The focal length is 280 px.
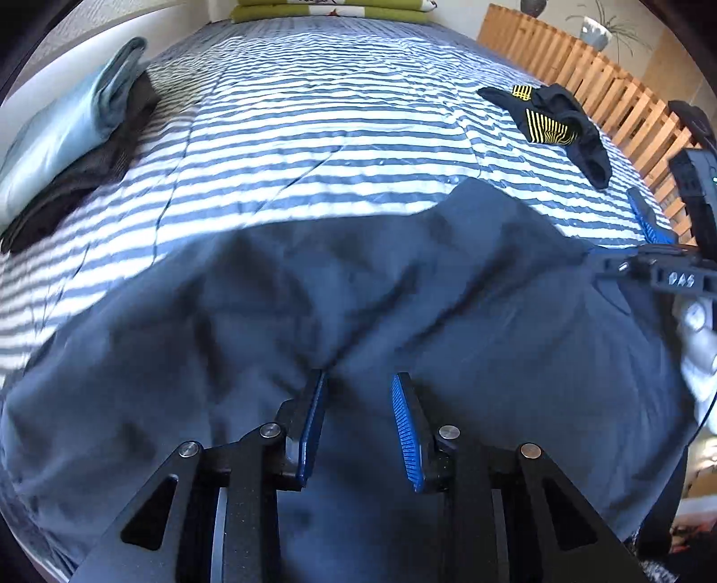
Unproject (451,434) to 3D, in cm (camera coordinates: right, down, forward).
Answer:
(2.8, 3.8, 7.4)

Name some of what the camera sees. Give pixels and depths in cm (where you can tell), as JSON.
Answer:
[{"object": "wooden slatted rail", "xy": [583, 68]}, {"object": "striped bed", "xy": [335, 134], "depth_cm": 19.1}]

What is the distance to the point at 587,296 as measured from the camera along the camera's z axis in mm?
152

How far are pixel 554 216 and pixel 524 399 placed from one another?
0.165 metres

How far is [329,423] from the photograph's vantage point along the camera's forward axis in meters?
0.116

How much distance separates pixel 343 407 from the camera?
120mm

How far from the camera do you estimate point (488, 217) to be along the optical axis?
0.167 m

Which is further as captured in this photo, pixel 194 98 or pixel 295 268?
pixel 194 98

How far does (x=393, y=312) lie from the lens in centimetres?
13.8

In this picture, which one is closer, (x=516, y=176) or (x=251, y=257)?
(x=251, y=257)

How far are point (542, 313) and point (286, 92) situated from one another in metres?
0.312

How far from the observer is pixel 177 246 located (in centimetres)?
13.6

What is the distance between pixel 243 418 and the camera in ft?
0.360

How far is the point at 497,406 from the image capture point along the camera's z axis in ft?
0.407

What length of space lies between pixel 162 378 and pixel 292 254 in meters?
0.094

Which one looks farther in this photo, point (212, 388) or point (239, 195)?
point (239, 195)

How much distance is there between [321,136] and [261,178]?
66 millimetres

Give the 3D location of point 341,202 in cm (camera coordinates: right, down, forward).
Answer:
(-1.0, -6.3, 15.9)
